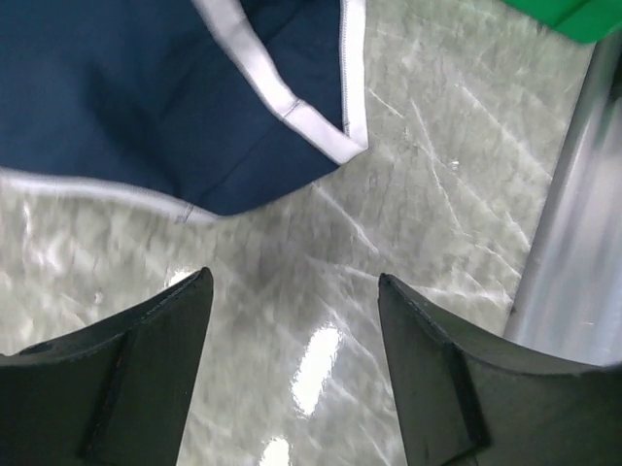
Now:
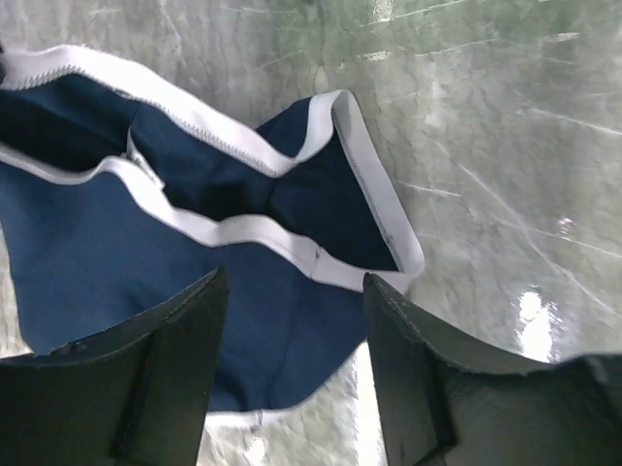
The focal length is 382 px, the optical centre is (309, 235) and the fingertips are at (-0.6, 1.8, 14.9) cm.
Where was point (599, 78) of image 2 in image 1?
[501, 88]
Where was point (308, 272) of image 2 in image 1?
[281, 115]
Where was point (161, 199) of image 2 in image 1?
out of view
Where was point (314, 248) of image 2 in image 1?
[293, 100]
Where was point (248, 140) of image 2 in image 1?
out of view
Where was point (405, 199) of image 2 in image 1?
[368, 103]
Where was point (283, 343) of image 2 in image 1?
[234, 162]
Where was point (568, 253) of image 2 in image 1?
[449, 183]
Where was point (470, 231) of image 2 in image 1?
[401, 144]
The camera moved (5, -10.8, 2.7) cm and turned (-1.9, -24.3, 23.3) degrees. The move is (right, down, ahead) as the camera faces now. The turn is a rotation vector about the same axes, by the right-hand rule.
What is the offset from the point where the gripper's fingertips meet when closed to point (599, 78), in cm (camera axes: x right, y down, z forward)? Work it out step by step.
Match in image 1: (501, 88)
Lens distortion: small
Without the rotation = (501, 88) rotated by (1.9, 24.3, -23.3) degrees = (656, -110)
Disparity in y = -110 − 78 = -188 px
Pixels from centre = -110 − 235 = -345 px
Depth = (focal length × move down − pixels from centre × move ahead) ÷ disparity = (382 × (-10.8) − (-345) × 2.7) ÷ (-188) = (-4125.6 − (-931.5)) ÷ (-188) = -3194.1 ÷ (-188) = 17.0 cm
Right of the camera ≈ 13.1 cm
Down from the camera ≈ -7.1 cm
From the fingertips = (right, down, depth) − fingertips = (13.1, -7.1, 17.0) − (-0.6, 1.8, 14.9) = (13.7, -8.9, 2.1) cm
Would closing now pinch that exact spot? no
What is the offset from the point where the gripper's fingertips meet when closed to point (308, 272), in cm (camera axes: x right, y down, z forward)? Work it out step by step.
Match in image 1: (281, 115)
Lens distortion: small
Without the rotation = (281, 115) rotated by (1.9, 24.3, -23.3) degrees = (393, 85)
Disparity in y = 85 − 272 = -187 px
Pixels from centre = 85 − 235 = -150 px
Depth = (focal length × move down − pixels from centre × move ahead) ÷ disparity = (382 × (-10.8) − (-150) × 2.7) ÷ (-187) = (-4125.6 − (-405)) ÷ (-187) = -3720.6 ÷ (-187) = 19.9 cm
Right of the camera = (x − centre x) × depth ÷ focal length = (308 − 309) × 19.9 ÷ 382 = -0.1 cm
Down from the camera = (y − centre y) × depth ÷ focal length = (272 − 235) × 19.9 ÷ 382 = 1.9 cm
From the fingertips = (right, down, depth) − fingertips = (-0.1, 1.9, 19.9) − (-0.6, 1.8, 14.9) = (0.5, 0.1, 5.0) cm
Would closing now pinch that exact spot? no
